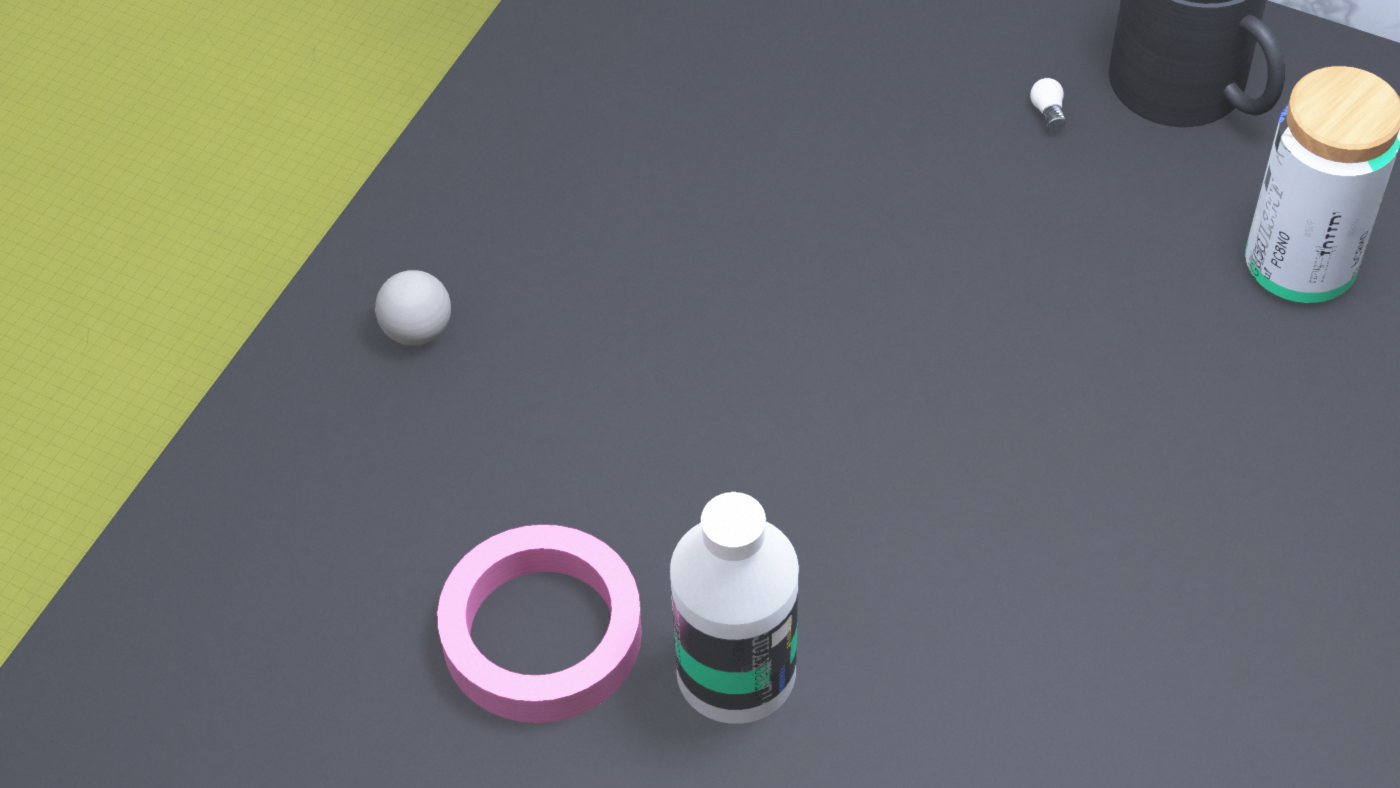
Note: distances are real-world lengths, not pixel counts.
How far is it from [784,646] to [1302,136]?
1.290ft

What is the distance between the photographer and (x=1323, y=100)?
1.277 metres

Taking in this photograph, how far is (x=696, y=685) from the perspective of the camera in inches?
47.46

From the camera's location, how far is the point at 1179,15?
137.6 centimetres

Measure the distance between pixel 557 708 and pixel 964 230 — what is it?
393 mm

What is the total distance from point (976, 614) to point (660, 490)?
185mm

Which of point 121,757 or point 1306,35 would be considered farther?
point 1306,35

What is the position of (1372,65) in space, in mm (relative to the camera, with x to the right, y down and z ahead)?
(416, -203, 1476)

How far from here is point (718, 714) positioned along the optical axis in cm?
121.9

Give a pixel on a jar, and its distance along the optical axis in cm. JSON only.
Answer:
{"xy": [1324, 184], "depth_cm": 128.2}

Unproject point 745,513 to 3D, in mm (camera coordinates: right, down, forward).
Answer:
(21, 56, 1124)

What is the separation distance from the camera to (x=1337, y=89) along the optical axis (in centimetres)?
128.2

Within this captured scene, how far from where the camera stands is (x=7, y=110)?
2.403 metres

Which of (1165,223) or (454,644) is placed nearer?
(454,644)

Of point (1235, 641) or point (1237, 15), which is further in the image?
point (1237, 15)

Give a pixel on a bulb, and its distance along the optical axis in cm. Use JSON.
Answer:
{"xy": [1049, 102], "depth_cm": 144.3}

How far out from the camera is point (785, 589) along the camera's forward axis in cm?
114.6

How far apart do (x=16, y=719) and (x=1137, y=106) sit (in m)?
0.740

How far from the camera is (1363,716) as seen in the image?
1218 millimetres
